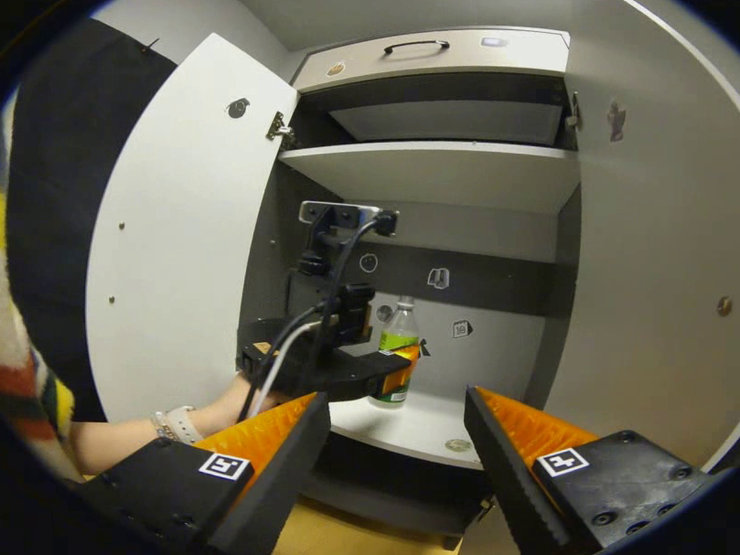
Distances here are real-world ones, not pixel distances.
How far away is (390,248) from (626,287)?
0.521m

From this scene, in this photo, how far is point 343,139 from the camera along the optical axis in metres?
0.627

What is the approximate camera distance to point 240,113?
0.353 metres

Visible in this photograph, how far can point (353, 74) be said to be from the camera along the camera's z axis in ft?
1.282

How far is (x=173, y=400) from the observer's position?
0.330 m

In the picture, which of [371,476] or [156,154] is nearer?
[156,154]

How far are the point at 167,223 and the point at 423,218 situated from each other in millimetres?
489

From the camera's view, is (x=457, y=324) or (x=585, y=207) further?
(x=457, y=324)

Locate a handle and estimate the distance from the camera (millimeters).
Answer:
(444,46), 323 millimeters

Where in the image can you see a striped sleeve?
(5, 313)

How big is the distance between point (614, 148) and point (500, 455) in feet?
0.809

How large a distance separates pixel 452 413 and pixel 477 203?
17.95 inches

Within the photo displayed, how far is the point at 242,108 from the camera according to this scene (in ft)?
1.161

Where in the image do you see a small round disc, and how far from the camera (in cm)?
[458, 444], 33.7 cm

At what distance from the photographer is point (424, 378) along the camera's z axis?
583mm

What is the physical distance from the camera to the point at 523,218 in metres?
0.518

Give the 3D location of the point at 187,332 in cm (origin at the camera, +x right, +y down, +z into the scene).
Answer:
(-26.4, 9.2, 35.8)

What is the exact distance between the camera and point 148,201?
0.273 meters

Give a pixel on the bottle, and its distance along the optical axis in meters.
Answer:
(401,330), 0.457 meters

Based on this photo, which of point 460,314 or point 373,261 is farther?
point 373,261

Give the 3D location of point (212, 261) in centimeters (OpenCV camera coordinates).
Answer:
(-23.2, -2.3, 38.6)
